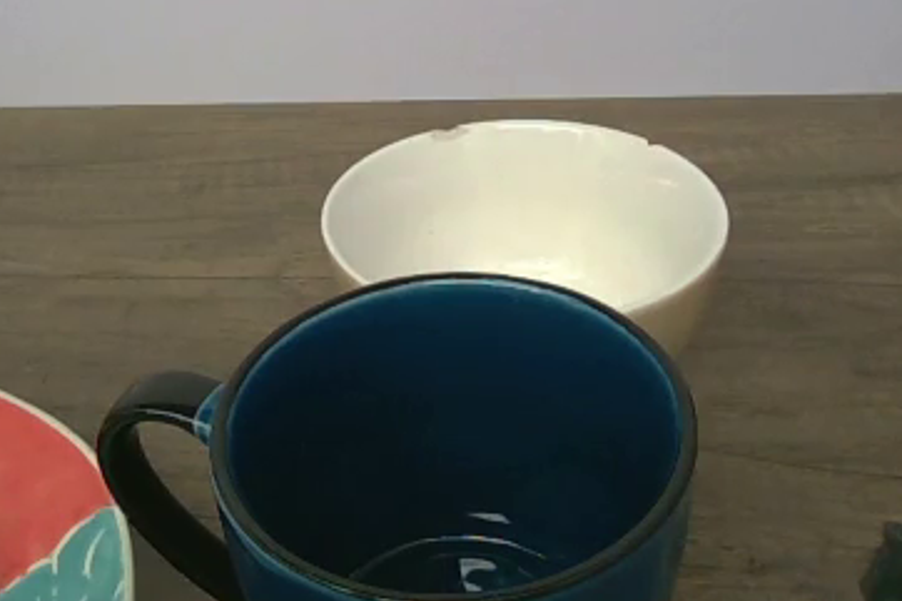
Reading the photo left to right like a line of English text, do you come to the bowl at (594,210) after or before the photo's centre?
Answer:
after
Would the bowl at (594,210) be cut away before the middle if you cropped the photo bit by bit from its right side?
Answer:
yes
